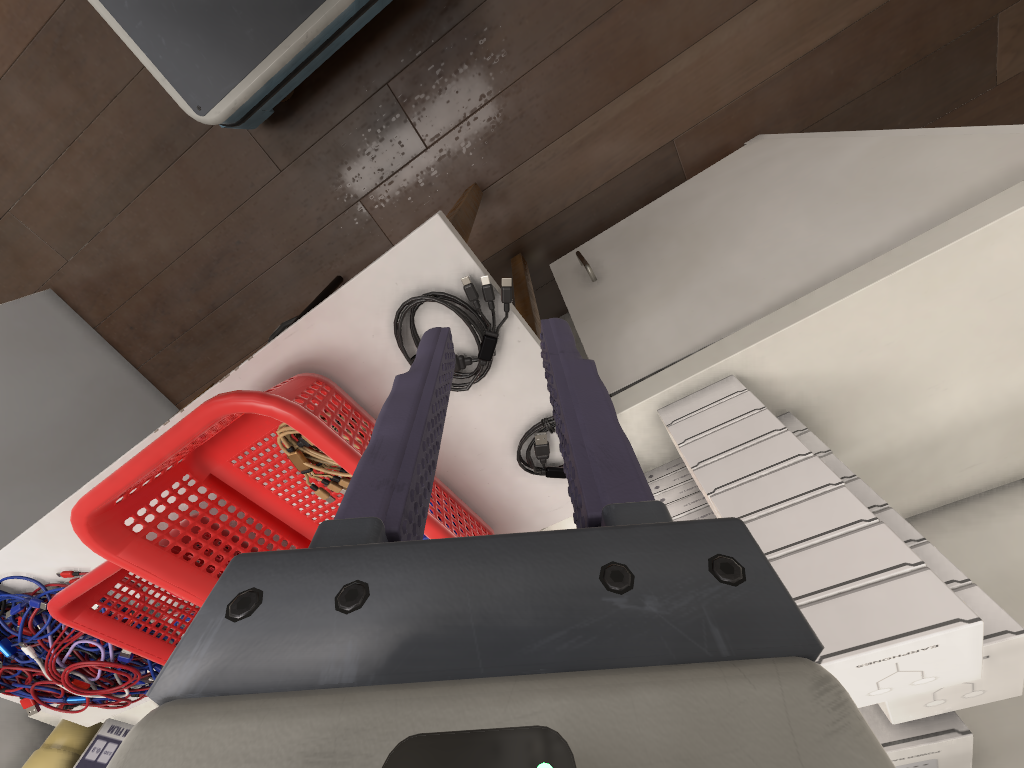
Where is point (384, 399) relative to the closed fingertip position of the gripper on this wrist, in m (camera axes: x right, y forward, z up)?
(-0.118, 0.221, -0.033)

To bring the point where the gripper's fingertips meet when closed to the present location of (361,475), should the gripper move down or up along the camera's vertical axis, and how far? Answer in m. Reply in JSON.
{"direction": "down", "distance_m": 0.039}

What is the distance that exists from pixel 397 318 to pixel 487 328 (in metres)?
0.076

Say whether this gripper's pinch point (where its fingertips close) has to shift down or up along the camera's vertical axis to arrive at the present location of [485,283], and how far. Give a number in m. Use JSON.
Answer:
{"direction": "up", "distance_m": 0.064}

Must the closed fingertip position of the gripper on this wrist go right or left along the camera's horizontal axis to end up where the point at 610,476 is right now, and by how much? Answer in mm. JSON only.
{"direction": "right", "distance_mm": 27}

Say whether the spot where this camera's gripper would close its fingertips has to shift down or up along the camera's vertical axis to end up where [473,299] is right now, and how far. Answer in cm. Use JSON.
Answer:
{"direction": "up", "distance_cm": 5.2}

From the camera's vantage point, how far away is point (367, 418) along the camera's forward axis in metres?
0.386

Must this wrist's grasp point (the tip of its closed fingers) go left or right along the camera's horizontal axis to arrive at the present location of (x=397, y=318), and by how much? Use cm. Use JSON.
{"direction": "left", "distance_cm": 9.0}

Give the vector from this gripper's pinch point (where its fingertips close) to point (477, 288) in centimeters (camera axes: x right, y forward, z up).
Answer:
(-2.3, 16.7, 6.2)

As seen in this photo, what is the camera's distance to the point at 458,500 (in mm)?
452

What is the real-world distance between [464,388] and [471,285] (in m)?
0.097

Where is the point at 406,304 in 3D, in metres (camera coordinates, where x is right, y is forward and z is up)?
(-0.087, 0.327, 0.065)

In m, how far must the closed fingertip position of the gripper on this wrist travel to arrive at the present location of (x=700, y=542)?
0.121

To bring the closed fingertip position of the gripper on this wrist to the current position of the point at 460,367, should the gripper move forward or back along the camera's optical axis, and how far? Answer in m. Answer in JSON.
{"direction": "forward", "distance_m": 0.195}

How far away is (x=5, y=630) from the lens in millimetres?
547

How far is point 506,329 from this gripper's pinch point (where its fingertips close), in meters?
0.189

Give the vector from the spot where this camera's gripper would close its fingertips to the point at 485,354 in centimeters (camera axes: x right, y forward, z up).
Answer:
(-1.7, 18.4, 0.8)

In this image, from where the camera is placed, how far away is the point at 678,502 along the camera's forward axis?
42.0 cm

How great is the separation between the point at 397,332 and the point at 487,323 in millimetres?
77

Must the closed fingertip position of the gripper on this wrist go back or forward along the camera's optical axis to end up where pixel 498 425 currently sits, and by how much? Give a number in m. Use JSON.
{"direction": "forward", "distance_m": 0.241}
